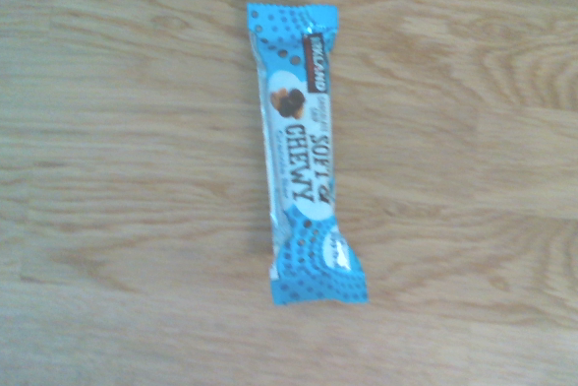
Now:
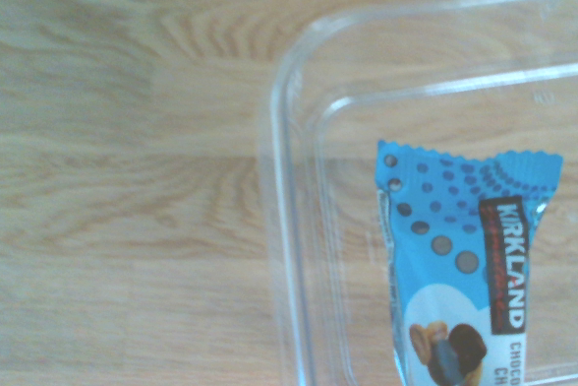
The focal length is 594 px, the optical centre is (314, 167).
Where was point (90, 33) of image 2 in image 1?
[421, 76]
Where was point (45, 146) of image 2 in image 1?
[376, 192]
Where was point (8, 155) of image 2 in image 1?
[339, 199]
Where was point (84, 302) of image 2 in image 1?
[415, 359]
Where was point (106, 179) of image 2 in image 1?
[436, 232]
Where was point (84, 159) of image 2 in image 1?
[414, 209]
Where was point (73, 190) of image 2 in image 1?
[403, 241]
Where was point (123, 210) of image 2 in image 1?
[453, 266]
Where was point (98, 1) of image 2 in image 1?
[429, 42]
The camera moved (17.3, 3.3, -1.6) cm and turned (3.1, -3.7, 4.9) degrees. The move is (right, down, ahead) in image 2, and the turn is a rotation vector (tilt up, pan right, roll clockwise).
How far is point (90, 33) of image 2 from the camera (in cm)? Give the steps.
Same point in image 1: (421, 76)
Lens distortion: small
Without the rotation = (421, 76) rotated by (-3.1, 3.7, -4.9) degrees = (453, 97)
Parallax in x = 453 − 90 = 363 px
Pixels from centre = 453 − 314 = 139 px
Depth = (focal length × move right − pixels from centre × move ahead) / parallax = (594 × 17.3 − 139 × (-1.6)) / 363 = (10276.2 − (-222.4)) / 363 = 10498.6 / 363 = 28.9 cm
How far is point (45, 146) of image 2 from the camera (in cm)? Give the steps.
Same point in image 1: (376, 192)
Lens distortion: small
Without the rotation = (376, 192) rotated by (-3.1, 3.7, -4.9) degrees = (419, 218)
Parallax in x = 419 − 45 = 374 px
Pixels from centre = 419 − 314 = 105 px
Depth = (focal length × move right − pixels from centre × move ahead) / parallax = (594 × 17.3 − 105 × (-1.6)) / 374 = (10276.2 − (-168)) / 374 = 10444.2 / 374 = 27.9 cm
